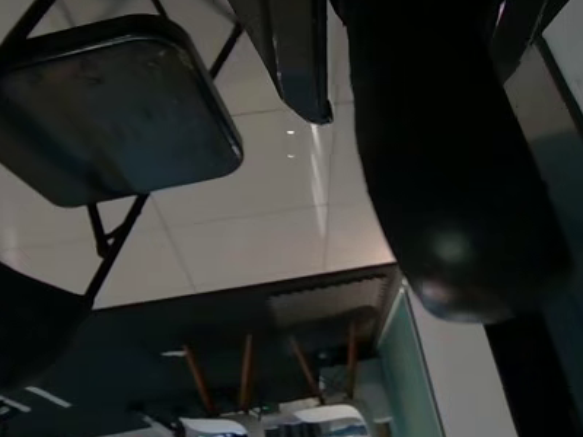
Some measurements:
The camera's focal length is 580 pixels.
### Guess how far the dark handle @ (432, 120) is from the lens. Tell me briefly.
5.8 cm or so.

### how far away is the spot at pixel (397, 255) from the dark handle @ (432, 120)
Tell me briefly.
approx 1.6 cm

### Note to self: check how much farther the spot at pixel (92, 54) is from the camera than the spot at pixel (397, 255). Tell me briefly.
68.5 cm.

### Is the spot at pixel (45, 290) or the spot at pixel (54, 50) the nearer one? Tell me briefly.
The nearer one is the spot at pixel (54, 50).

